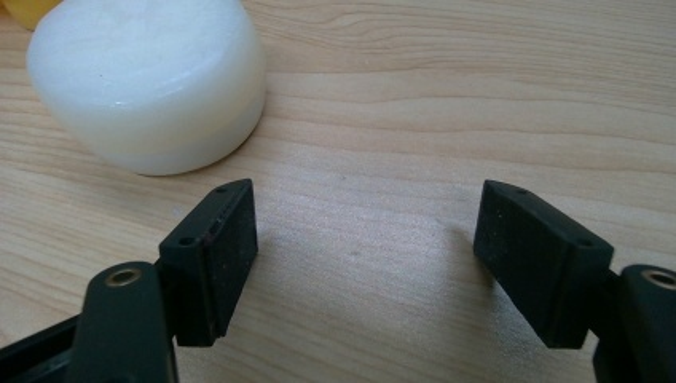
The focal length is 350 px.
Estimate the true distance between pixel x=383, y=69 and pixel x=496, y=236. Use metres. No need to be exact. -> 0.09
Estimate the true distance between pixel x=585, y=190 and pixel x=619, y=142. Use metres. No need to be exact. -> 0.03
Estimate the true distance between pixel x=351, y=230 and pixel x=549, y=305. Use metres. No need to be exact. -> 0.06
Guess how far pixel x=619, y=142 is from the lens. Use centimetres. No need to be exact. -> 12
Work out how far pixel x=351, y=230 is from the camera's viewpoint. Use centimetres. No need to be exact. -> 11
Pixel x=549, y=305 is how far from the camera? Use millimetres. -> 66
